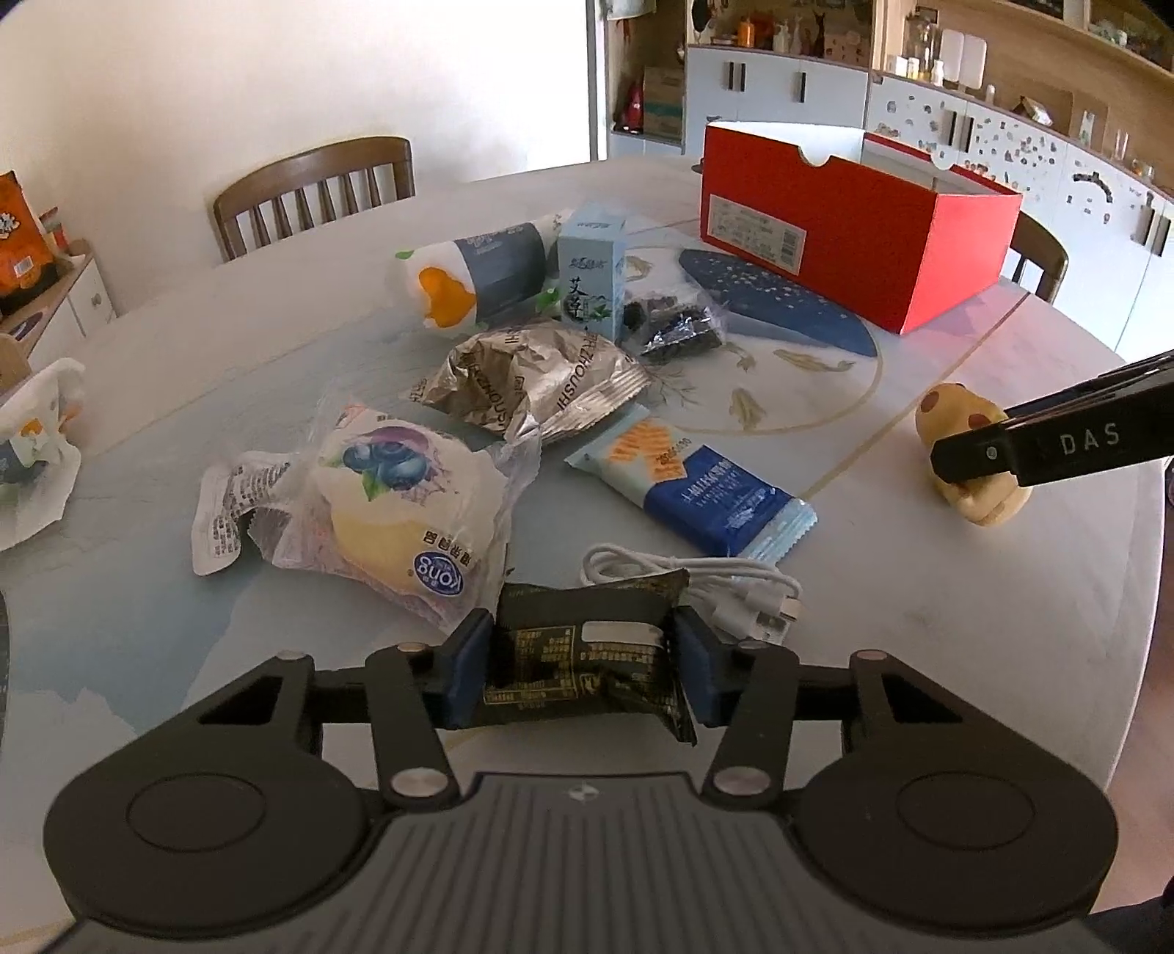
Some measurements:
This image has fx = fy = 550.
Input: Determine the 3D coordinates of the blue wafer pack in the camera frame, defined as x right, y down, z forward, and express them in millimeters.
Output: (45, 0, 208)
